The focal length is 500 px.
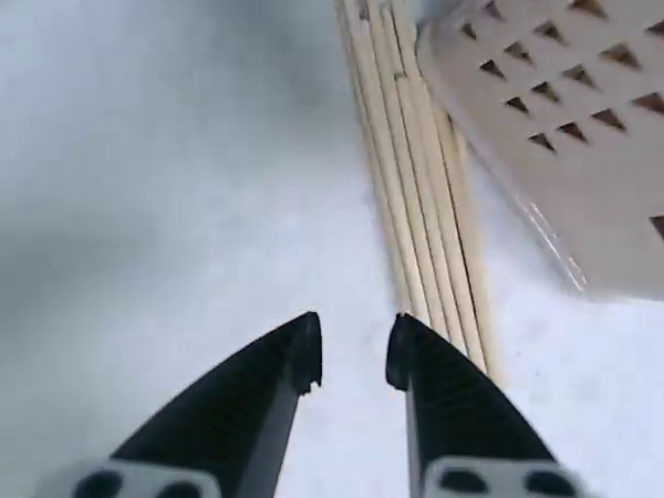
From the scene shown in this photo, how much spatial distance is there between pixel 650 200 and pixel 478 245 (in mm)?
72

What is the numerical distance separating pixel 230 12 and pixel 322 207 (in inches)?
3.35

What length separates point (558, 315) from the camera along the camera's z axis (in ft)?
0.741

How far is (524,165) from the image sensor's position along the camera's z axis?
7.71 inches

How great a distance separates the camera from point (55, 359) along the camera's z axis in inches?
7.47

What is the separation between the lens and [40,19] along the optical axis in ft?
0.615

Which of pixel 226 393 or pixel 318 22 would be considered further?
pixel 318 22

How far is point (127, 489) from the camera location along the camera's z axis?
73 mm

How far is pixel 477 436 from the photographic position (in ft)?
0.289

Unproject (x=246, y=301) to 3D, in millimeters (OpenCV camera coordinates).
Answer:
(-35, 21, 202)

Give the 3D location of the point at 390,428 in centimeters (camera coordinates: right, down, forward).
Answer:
(2.5, 7.7, 21.4)

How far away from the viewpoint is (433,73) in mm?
206

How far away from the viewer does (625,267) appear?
187 mm

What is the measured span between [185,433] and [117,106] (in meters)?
0.146

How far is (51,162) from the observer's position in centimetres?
18.9

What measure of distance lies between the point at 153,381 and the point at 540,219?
0.172m

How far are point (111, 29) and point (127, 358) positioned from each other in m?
0.125

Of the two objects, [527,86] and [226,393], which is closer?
[226,393]

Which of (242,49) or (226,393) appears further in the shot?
(242,49)

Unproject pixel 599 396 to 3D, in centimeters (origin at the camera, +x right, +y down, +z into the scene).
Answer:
(12.4, 6.9, 23.0)

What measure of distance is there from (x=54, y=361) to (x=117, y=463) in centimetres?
13.2
